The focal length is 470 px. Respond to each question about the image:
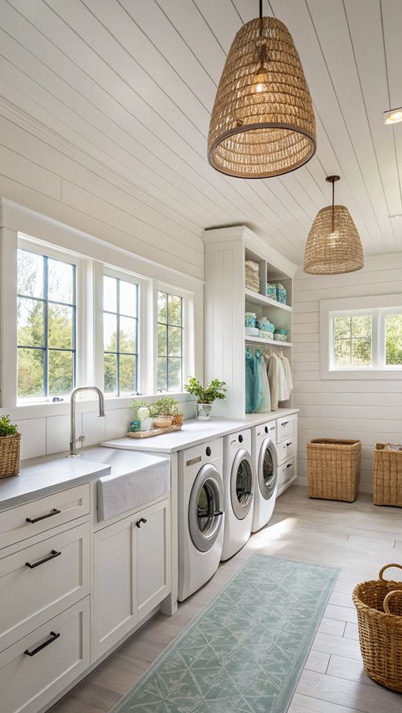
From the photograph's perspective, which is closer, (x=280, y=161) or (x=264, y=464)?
(x=280, y=161)

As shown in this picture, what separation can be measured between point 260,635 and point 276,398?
275 centimetres

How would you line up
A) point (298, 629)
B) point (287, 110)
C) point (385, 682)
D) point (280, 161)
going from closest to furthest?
point (287, 110)
point (280, 161)
point (385, 682)
point (298, 629)

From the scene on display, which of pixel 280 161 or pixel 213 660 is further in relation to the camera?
pixel 213 660

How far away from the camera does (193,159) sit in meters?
2.74

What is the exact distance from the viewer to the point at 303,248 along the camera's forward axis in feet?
15.9

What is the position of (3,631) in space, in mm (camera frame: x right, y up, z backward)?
(-645, -899, -1544)

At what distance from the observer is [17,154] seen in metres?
2.28

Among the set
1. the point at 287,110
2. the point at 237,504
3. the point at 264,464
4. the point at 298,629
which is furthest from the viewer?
the point at 264,464

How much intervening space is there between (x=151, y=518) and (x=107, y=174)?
80.1 inches

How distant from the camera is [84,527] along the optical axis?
1.93 m

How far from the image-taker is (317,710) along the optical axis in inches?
72.4

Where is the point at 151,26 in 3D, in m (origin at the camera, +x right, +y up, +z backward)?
(-0.18, 1.22, -1.70)

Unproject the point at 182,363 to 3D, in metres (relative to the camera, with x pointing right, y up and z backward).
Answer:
(-0.16, -0.06, -3.97)

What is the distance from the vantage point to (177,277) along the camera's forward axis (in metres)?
3.73

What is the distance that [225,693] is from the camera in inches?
75.1

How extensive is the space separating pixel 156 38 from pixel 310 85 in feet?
2.40

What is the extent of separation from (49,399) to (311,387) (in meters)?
3.67

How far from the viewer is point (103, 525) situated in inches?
80.4

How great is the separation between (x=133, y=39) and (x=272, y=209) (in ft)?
6.64

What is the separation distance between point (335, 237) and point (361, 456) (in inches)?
119

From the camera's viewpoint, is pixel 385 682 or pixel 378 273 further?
pixel 378 273

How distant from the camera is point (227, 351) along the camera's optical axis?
405cm
